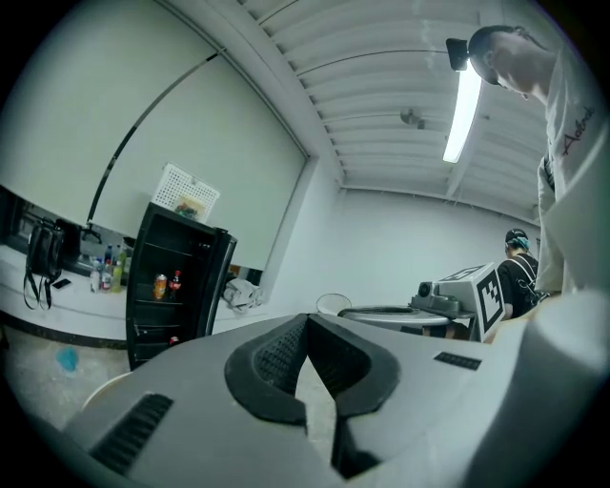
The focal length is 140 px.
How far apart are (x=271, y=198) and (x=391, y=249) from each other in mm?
2024

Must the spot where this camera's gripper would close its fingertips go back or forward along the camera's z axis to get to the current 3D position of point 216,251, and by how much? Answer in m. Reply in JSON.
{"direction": "forward", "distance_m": 0.562}

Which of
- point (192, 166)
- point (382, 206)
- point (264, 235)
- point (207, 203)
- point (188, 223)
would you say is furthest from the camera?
point (382, 206)

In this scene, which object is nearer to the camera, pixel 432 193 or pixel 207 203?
pixel 207 203

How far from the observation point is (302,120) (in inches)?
59.26

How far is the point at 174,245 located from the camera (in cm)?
56.9

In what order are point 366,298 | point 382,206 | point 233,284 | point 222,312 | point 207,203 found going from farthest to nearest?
point 382,206 → point 366,298 → point 233,284 → point 222,312 → point 207,203

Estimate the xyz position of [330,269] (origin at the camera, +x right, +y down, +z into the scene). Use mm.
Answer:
(411, 492, 2532)

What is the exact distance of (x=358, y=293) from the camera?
223.3 cm

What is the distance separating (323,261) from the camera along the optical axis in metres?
2.620

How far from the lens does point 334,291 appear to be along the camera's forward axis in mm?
2399

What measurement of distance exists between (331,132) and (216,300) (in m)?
2.531

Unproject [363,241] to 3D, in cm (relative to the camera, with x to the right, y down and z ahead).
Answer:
(99.1, -0.5, 243.7)

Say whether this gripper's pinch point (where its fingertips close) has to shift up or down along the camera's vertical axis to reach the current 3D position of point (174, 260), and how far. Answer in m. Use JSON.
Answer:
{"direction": "down", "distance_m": 0.046}

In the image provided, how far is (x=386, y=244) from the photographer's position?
7.423ft

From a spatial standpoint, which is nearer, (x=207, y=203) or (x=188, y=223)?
(x=188, y=223)

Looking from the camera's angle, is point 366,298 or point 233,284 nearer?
point 233,284

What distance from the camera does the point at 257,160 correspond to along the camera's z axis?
141.3 centimetres

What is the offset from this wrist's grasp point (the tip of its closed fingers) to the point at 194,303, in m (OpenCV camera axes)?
(-0.619, 0.283, 0.522)

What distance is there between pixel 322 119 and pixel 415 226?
2.242m

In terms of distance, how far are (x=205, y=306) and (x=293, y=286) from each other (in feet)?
5.045

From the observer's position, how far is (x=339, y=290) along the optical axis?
2.366 meters

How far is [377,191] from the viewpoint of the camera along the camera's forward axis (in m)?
2.581

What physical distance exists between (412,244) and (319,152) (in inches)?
82.34

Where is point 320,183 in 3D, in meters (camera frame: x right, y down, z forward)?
(0.215, -0.937, 2.205)

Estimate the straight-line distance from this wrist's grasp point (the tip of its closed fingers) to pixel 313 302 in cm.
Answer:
258.1

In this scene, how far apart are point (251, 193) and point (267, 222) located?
1.374 feet
